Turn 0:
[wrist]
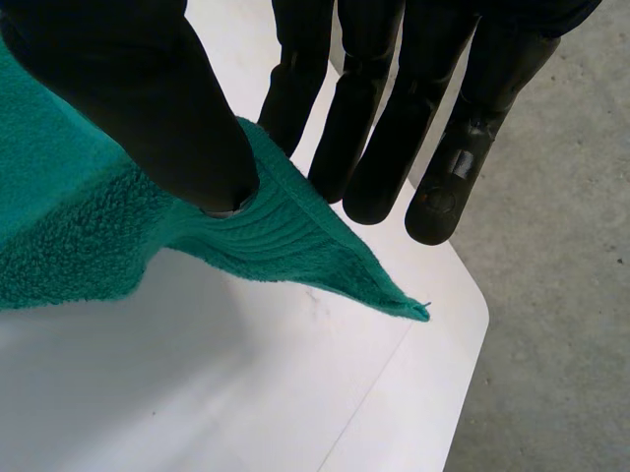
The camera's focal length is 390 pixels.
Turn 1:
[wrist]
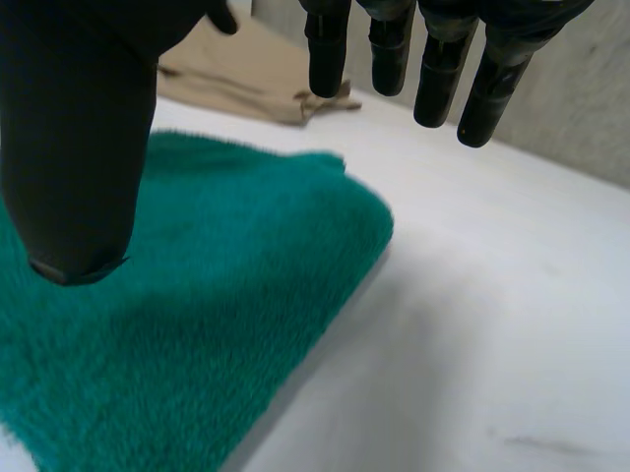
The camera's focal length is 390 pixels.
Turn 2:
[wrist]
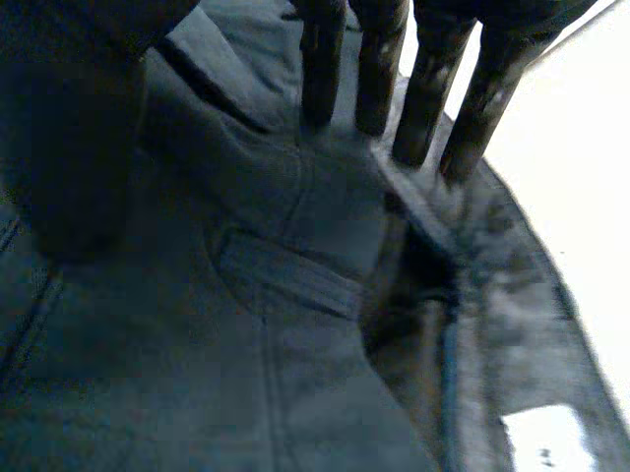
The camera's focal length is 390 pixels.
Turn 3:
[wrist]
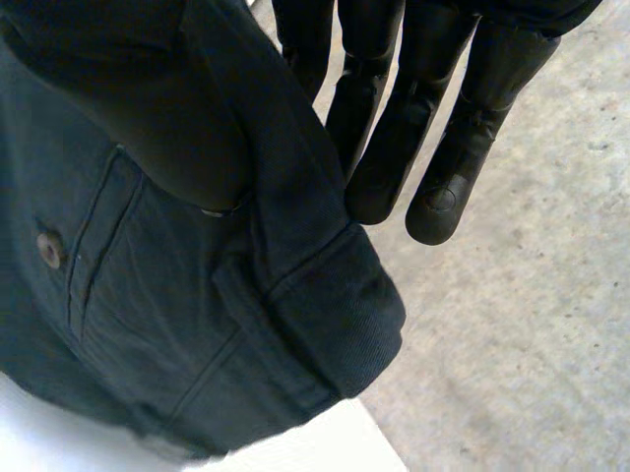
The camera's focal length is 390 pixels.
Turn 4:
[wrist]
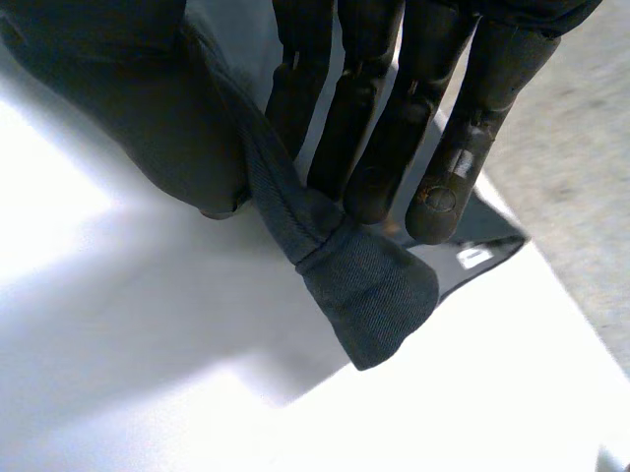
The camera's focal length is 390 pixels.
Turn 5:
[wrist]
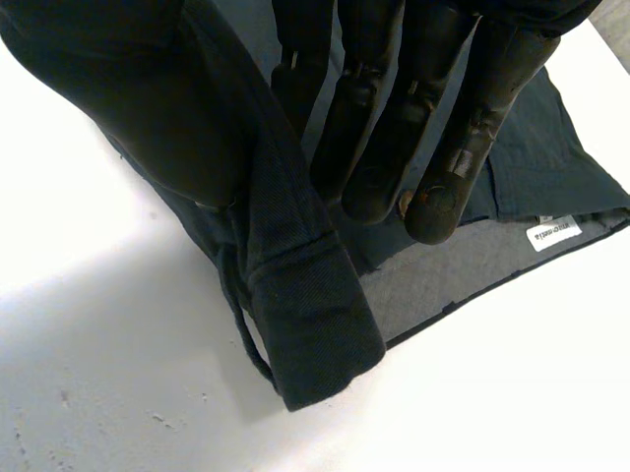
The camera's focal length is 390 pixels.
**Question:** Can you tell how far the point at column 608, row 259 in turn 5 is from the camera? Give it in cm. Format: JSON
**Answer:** {"value_cm": 30.9}

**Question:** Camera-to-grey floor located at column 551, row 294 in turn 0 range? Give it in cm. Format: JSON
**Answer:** {"value_cm": 64.3}

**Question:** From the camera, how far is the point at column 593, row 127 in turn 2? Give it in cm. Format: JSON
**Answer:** {"value_cm": 59.6}

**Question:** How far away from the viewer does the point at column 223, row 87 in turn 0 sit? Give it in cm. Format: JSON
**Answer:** {"value_cm": 45.1}

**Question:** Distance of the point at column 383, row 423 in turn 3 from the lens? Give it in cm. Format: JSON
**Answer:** {"value_cm": 69.1}

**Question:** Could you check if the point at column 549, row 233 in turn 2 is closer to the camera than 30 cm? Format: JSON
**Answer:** {"value": false}

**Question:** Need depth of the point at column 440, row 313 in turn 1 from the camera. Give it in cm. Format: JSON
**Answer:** {"value_cm": 22.7}

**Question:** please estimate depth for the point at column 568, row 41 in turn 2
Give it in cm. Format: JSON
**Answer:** {"value_cm": 68.5}

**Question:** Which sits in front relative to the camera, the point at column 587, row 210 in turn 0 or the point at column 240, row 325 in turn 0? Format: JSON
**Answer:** {"value": "point at column 240, row 325 in turn 0"}

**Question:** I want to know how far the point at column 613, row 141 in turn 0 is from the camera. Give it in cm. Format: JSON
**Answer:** {"value_cm": 53.2}

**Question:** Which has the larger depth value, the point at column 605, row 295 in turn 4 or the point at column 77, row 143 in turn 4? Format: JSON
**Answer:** {"value": "point at column 605, row 295 in turn 4"}

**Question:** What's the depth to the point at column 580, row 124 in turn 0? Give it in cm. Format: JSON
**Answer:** {"value_cm": 54.5}

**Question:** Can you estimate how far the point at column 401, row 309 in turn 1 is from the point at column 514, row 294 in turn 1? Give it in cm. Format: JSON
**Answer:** {"value_cm": 8.8}

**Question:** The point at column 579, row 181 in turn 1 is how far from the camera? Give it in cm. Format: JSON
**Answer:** {"value_cm": 51.2}

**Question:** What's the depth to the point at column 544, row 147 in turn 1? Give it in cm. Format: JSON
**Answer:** {"value_cm": 57.4}

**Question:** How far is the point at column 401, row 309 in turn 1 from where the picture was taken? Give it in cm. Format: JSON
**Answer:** {"value_cm": 22.4}

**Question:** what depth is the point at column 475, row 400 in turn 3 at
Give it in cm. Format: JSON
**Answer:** {"value_cm": 62.1}

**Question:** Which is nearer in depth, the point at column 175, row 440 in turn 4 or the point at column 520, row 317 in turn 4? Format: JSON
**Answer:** {"value": "point at column 175, row 440 in turn 4"}

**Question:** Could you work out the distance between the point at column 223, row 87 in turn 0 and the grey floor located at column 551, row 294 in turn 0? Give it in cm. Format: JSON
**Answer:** {"value_cm": 60.4}

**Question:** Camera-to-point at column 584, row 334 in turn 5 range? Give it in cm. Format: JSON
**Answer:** {"value_cm": 26.1}

